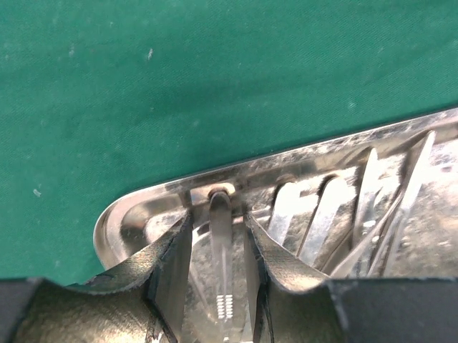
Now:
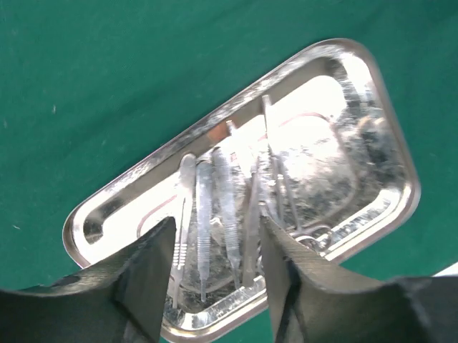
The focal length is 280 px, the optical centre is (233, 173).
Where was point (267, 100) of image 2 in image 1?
[430, 137]
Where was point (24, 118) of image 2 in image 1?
[101, 51]
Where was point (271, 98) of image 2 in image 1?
[435, 137]
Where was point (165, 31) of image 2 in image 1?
out of view
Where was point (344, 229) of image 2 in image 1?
hidden
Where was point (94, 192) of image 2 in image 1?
[155, 181]
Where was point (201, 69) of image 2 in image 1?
[371, 69]
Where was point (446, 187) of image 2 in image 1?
out of view
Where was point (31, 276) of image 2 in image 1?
[35, 256]
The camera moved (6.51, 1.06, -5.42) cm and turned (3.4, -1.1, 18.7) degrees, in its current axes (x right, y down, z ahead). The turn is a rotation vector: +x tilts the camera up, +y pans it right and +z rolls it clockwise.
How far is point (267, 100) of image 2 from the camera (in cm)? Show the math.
Same point in image 1: (430, 137)
Lens distortion: small
Without the rotation = (430, 137) rotated by (-3.4, 1.1, -18.7) degrees = (416, 91)
Parallax in x = 416 − 267 = 149 px
Pixels from centre = 416 − 233 = 183 px
Depth = (focal length × move right − pixels from centre × move ahead) / parallax = (280 × 6.51 − 183 × (-5.42)) / 149 = (1822.8 − (-991.86)) / 149 = 2814.66 / 149 = 18.9 cm
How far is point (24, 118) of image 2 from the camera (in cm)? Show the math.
Same point in image 1: (101, 51)
Lens distortion: small
Without the rotation = (101, 51) rotated by (-3.4, 1.1, -18.7) degrees = (81, 117)
Parallax in x = 81 − 24 = 57 px
Pixels from centre = 81 − 233 = -152 px
Depth = (focal length × move right − pixels from centre × move ahead) / parallax = (280 × 6.51 − (-152) × (-5.42)) / 57 = (1822.8 − 823.84) / 57 = 998.96 / 57 = 17.5 cm
